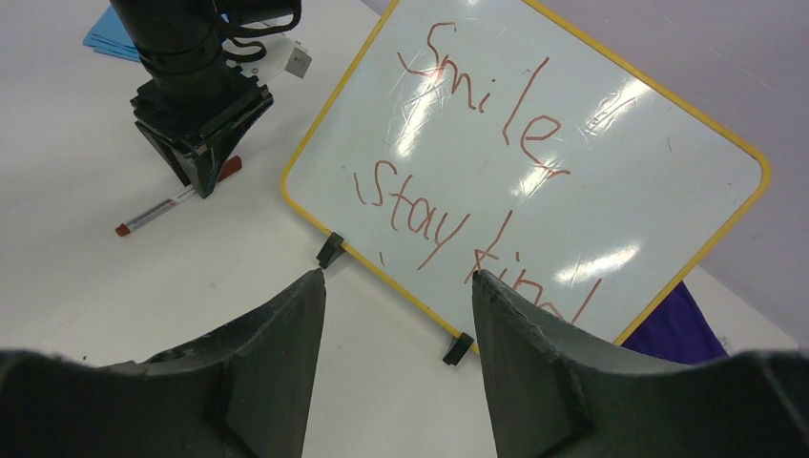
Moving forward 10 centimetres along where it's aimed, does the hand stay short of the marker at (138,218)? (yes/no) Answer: Yes.
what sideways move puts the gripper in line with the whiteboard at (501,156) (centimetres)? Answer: For the whiteboard at (501,156): 8.9 centimetres to the right.
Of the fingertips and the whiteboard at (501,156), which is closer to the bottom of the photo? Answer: The fingertips are closer to the bottom edge than the whiteboard at (501,156).
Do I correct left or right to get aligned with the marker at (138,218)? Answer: Confirmed: left.
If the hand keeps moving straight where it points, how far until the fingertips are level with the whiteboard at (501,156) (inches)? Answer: Estimated 7.9 inches.
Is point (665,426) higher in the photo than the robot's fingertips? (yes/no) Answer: No.
